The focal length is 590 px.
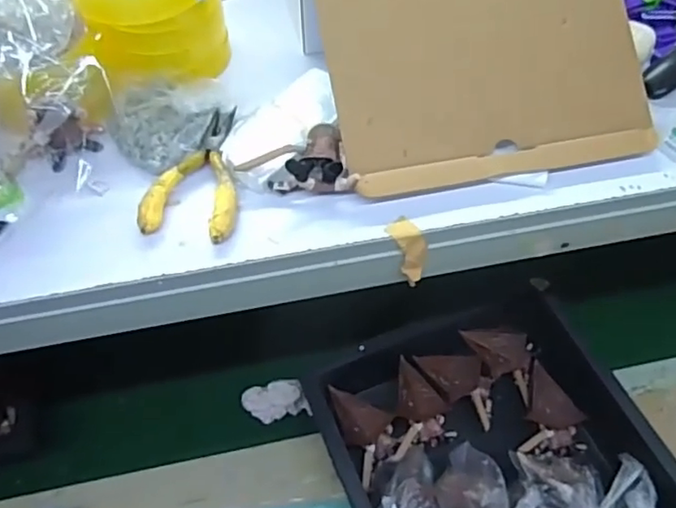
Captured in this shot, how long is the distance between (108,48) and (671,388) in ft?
2.424

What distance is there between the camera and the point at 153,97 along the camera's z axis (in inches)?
18.52

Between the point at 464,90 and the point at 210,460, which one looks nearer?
the point at 464,90

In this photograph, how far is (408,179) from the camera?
429 millimetres

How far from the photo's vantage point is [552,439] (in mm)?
668

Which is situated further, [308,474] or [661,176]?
[308,474]

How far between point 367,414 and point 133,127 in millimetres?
388

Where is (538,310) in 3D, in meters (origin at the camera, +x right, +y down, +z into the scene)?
(0.238, 0.068, 0.707)

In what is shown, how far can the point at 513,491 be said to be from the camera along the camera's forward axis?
2.020 feet

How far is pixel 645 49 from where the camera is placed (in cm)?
51.7

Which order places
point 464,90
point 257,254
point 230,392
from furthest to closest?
point 230,392 > point 464,90 > point 257,254

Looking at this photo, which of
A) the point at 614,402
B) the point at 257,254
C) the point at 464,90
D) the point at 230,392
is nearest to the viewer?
the point at 257,254

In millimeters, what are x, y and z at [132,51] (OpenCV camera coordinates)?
(-166, -163, 480)

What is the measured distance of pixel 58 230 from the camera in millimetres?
418

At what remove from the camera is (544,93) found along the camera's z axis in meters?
0.456

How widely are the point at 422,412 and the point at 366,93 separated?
14.74 inches

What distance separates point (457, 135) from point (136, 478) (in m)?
0.537

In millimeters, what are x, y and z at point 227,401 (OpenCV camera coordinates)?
(-135, 182, 730)

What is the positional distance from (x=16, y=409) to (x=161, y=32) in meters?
0.459

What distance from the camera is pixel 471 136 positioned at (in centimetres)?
44.3

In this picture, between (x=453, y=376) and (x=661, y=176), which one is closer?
(x=661, y=176)

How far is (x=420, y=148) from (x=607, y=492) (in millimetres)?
416

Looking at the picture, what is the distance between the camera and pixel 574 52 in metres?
0.462
